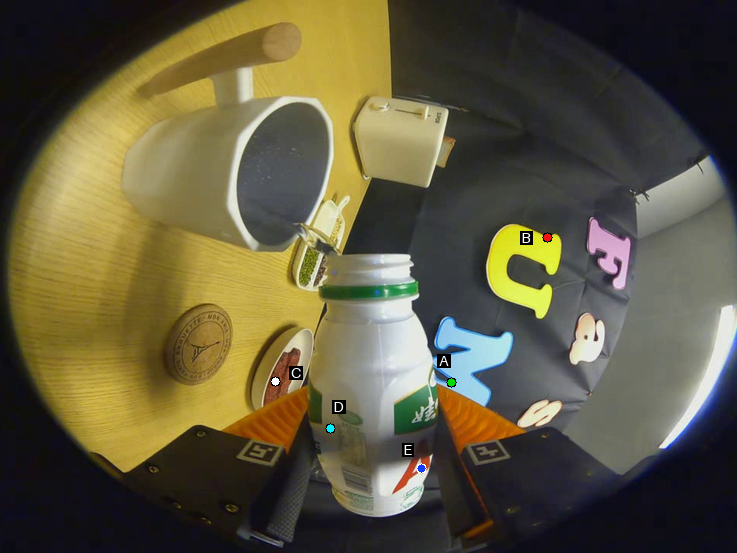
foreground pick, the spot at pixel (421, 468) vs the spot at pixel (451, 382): spot at pixel (421, 468)
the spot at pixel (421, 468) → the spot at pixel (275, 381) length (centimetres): 28.4
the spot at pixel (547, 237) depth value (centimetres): 63.9
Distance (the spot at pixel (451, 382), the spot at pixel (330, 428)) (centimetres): 69.4
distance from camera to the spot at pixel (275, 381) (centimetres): 31.3
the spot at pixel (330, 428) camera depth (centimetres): 8.6
